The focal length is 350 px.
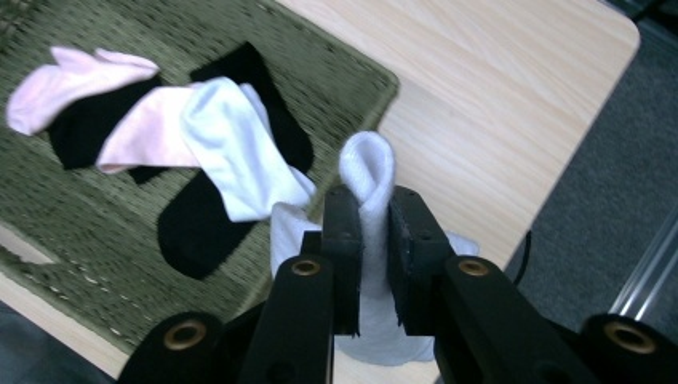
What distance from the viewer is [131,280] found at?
0.320m

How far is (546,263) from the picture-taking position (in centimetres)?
101.8

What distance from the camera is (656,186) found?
40.13 inches

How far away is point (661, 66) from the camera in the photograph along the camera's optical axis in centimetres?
103.9

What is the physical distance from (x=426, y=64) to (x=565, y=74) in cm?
14.6

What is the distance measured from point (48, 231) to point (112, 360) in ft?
0.469

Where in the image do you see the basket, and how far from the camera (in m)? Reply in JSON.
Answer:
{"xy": [336, 72], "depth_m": 0.282}

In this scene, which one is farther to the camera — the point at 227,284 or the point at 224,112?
the point at 227,284

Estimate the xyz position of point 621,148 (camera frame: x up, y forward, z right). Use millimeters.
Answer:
(130, 1026, 841)

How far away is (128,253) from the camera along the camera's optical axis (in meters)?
0.348

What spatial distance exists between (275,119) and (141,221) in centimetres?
17.1

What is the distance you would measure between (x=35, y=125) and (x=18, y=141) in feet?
0.117

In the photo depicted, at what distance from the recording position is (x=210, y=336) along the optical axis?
0.183ft

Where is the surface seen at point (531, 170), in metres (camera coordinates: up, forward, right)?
(0.022, 0.356, 0.199)

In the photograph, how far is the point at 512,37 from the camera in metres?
0.365

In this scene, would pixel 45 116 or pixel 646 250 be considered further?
pixel 646 250

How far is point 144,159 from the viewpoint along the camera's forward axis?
1.075ft

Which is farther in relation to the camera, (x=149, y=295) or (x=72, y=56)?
(x=72, y=56)
